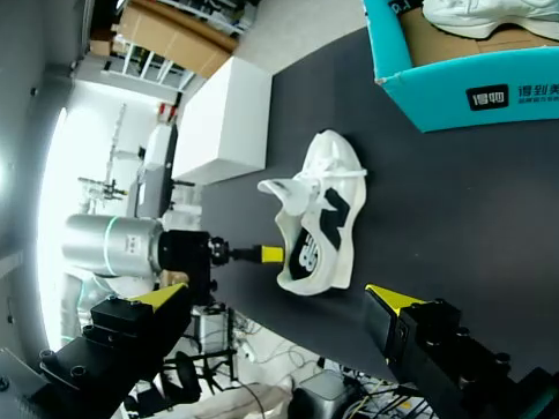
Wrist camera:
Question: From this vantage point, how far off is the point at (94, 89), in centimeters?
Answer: 328.5 cm

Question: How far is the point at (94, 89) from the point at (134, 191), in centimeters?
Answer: 283.7 cm

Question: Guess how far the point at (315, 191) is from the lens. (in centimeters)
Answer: 37.6 cm

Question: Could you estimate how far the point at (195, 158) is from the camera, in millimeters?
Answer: 650 mm

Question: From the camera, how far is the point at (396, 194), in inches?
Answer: 14.0 in

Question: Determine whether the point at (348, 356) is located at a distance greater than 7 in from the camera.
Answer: Yes

